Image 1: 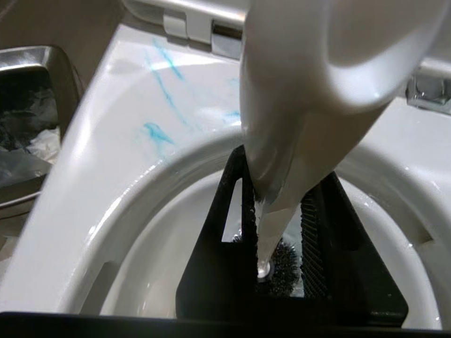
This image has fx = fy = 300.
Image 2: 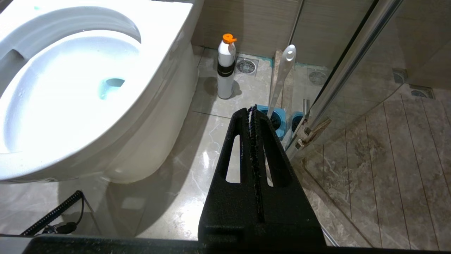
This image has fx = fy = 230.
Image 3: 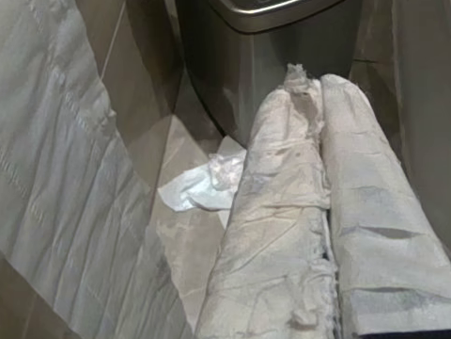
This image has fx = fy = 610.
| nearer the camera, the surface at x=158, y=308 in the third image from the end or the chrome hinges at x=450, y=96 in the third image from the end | the chrome hinges at x=450, y=96 in the third image from the end |
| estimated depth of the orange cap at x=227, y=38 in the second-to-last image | 70 centimeters |
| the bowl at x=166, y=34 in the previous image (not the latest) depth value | 48 centimeters |
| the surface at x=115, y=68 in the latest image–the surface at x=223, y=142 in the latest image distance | 26 centimeters |
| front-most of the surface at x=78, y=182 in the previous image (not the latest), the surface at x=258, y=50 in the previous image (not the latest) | the surface at x=78, y=182 in the previous image (not the latest) |
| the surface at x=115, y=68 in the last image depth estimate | 65 centimeters |
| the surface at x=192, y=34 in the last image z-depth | 72 centimeters |
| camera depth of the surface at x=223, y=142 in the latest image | 87 centimeters |
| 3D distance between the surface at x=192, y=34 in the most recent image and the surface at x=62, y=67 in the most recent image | 47 centimeters |
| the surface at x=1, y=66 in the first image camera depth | 42 centimeters |
